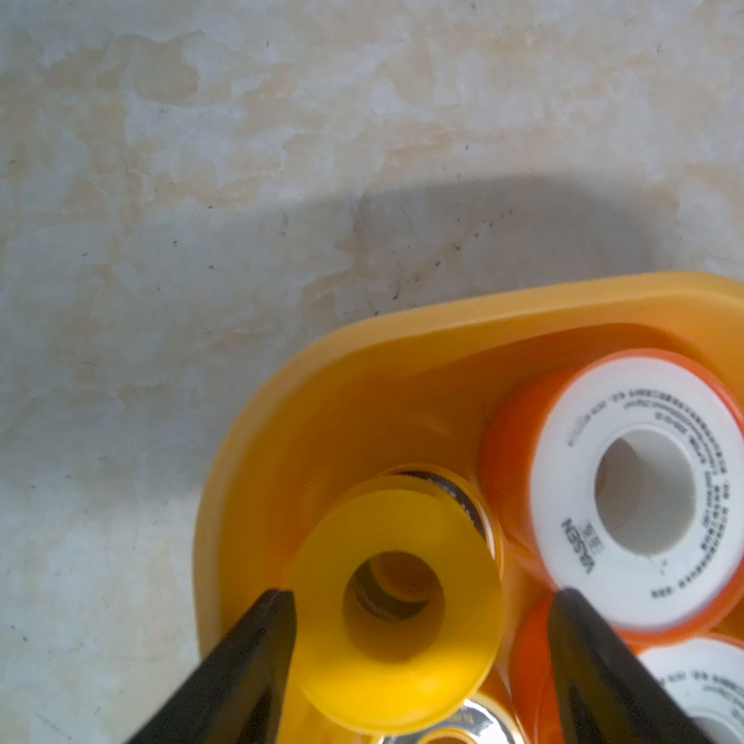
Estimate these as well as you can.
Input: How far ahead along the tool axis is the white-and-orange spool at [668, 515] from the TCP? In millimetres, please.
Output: approx. 26 mm
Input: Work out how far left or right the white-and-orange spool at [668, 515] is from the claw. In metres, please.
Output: 0.068 m right
